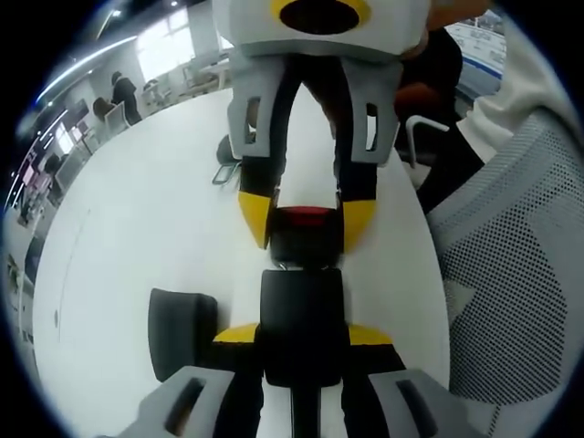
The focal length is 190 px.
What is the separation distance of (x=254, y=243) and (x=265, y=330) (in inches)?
3.36

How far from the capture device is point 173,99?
2.36 metres

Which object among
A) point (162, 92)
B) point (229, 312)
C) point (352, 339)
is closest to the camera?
point (352, 339)

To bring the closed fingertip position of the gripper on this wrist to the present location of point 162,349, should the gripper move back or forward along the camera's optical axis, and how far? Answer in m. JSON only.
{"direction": "back", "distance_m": 0.025}

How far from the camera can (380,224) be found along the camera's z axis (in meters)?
0.17

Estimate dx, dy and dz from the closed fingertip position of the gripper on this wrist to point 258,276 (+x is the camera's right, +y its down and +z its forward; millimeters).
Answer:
(-37, -23, 35)

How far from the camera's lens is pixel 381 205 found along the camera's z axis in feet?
0.60

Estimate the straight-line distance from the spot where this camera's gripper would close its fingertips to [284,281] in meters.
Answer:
0.03

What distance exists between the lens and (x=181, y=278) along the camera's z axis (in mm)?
148

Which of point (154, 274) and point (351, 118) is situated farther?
point (154, 274)

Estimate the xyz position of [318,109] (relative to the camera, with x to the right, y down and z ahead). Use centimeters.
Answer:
(3.4, -22.3, 30.0)

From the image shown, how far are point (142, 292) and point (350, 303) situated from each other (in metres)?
0.20

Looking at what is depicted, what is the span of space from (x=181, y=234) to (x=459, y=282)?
0.28 metres

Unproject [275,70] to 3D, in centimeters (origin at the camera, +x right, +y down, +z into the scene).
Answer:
(-1.3, -8.6, 7.6)

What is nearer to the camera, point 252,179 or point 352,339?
point 352,339

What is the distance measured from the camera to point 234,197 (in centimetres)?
19.3

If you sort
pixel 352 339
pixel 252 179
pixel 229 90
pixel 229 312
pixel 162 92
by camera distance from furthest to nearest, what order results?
pixel 162 92 > pixel 229 90 > pixel 229 312 > pixel 252 179 > pixel 352 339

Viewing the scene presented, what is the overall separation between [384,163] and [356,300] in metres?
0.10

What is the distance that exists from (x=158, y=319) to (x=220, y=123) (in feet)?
1.06

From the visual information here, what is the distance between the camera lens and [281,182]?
0.661 feet

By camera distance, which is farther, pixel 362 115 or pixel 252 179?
pixel 252 179

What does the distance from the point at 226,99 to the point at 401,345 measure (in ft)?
1.82

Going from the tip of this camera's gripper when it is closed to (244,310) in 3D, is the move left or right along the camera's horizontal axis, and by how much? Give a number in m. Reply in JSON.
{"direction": "left", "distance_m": 0.047}

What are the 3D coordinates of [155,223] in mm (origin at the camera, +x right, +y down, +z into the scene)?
(-171, -10, 181)

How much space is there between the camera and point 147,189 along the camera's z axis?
8.42 inches

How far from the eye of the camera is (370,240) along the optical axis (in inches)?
6.44

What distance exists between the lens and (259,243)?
14.1 centimetres
